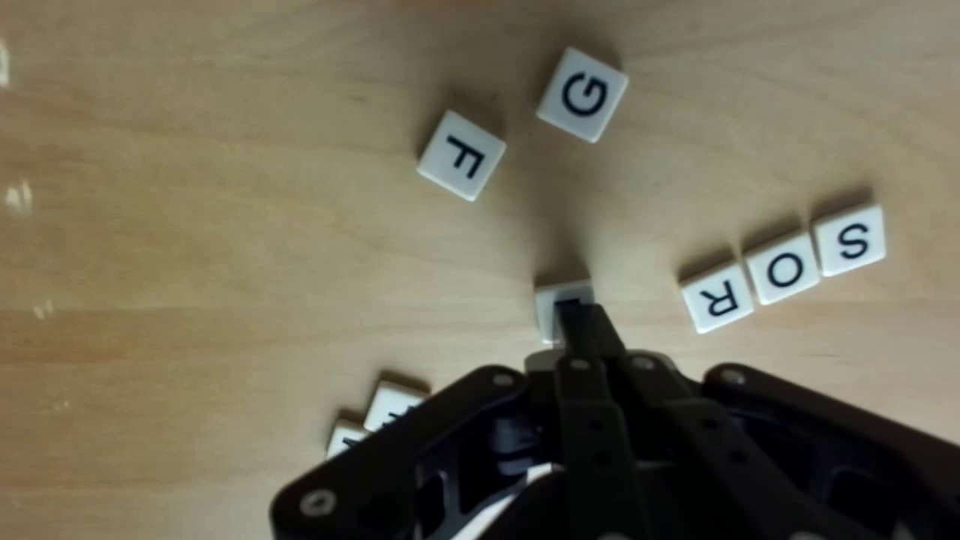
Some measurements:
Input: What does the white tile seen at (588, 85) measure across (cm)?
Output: roughly 1.9 centimeters
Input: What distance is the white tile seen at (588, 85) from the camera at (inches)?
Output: Approximately 5.6 inches.
